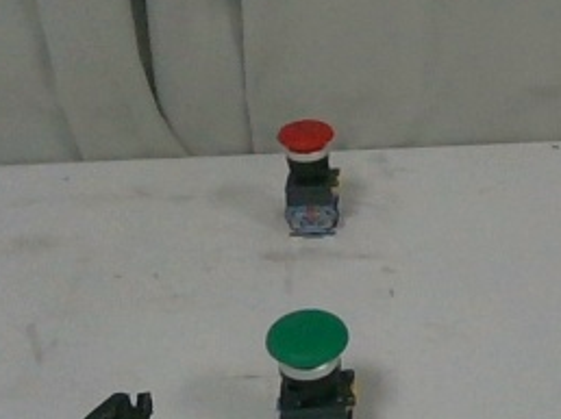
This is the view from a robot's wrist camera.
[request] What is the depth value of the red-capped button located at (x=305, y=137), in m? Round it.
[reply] The depth is 0.58 m.
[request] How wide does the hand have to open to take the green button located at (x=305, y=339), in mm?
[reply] That'd be about 36 mm.
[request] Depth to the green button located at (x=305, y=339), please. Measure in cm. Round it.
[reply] The green button located at (x=305, y=339) sits about 39 cm away.
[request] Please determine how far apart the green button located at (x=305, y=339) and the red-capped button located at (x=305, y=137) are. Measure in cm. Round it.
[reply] Looks like 21 cm.
